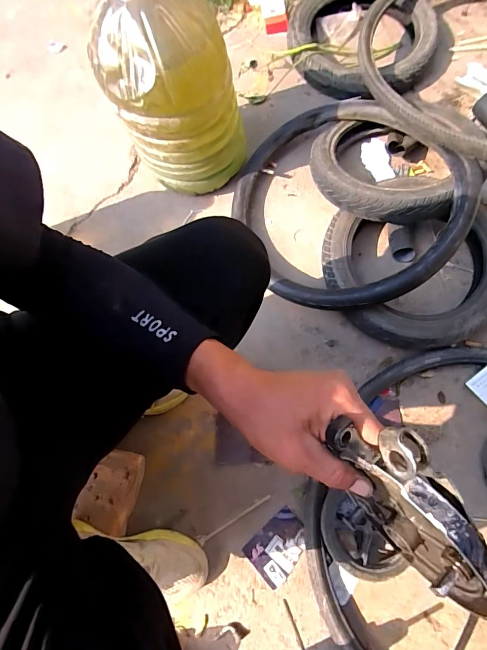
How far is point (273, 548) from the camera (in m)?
0.617
